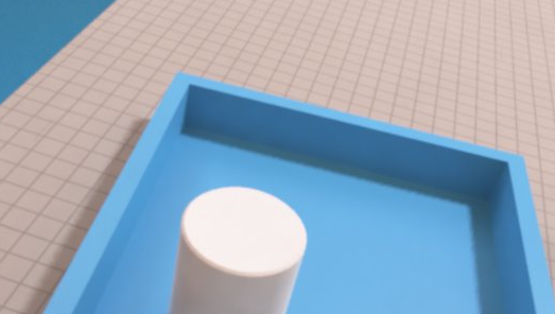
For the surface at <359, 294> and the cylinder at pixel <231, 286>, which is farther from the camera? surface at <359, 294>
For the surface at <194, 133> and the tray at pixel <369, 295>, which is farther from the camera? surface at <194, 133>
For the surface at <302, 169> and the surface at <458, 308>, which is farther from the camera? surface at <302, 169>
